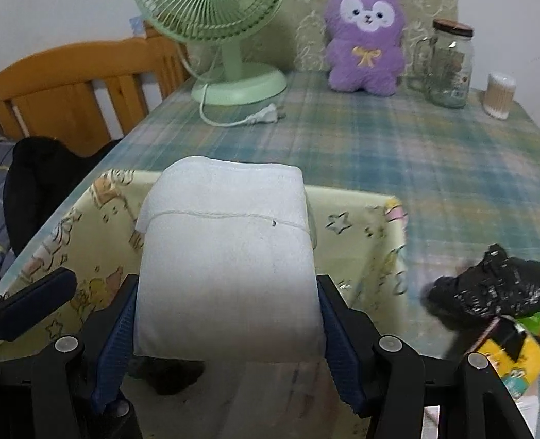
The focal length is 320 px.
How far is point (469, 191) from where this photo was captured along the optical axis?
0.305 m

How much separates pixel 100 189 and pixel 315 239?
0.143 metres

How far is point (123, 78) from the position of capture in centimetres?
63.8

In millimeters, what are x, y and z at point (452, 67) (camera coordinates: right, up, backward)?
(301, 231, -404)

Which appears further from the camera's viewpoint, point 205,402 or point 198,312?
point 205,402

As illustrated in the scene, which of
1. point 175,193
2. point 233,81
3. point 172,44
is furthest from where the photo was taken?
point 172,44

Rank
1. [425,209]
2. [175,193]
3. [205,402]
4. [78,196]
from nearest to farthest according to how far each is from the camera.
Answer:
[175,193]
[205,402]
[425,209]
[78,196]

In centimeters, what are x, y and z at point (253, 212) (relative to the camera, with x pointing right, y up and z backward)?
(-0.6, 0.3, -12.3)

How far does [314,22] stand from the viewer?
50.9cm

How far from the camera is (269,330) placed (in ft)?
0.320

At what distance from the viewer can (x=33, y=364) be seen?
0.058m

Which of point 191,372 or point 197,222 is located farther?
point 191,372

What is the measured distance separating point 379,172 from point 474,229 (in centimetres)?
12.4

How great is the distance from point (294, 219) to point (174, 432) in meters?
0.151

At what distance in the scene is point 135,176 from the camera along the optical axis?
0.634 feet

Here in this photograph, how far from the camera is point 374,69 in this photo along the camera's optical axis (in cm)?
44.8

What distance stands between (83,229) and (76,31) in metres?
0.704

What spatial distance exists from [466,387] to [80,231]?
8.18 inches

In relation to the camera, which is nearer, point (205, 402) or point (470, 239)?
point (205, 402)

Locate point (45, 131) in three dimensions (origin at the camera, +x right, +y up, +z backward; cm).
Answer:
(-71.5, 28.0, -80.7)

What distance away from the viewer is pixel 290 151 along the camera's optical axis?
1.228ft

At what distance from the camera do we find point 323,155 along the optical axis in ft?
1.198

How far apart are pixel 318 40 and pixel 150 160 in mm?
394
